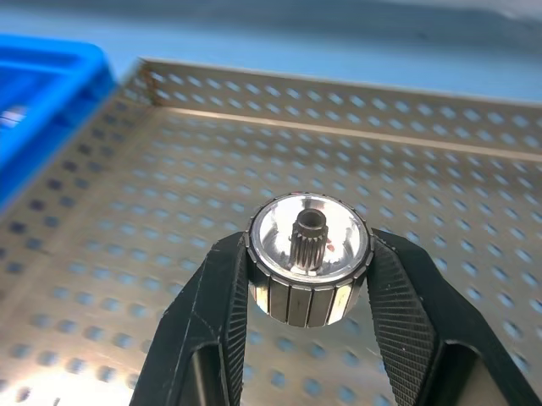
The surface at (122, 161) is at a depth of 0.25m.
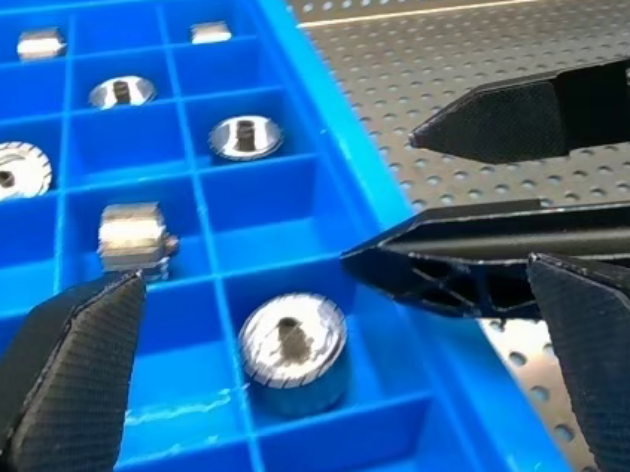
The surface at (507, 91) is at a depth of 0.20m.
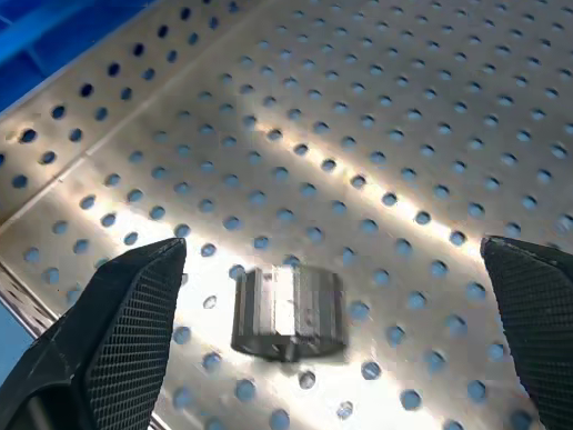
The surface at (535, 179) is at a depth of 0.19m.
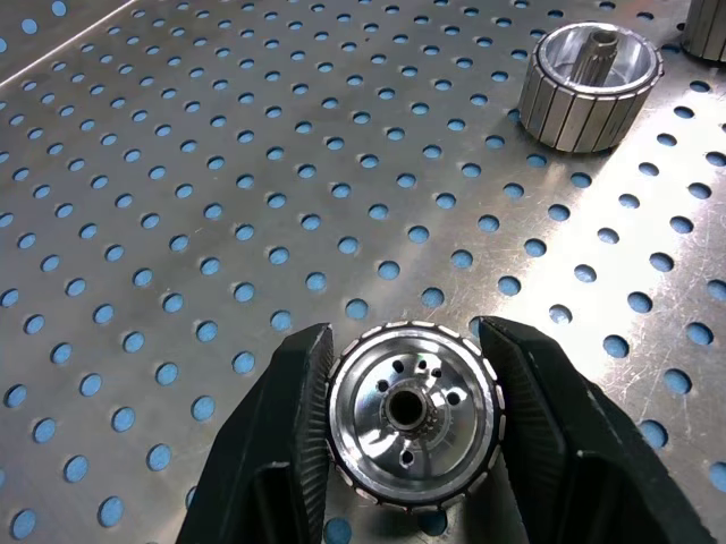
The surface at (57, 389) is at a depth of 0.12m.
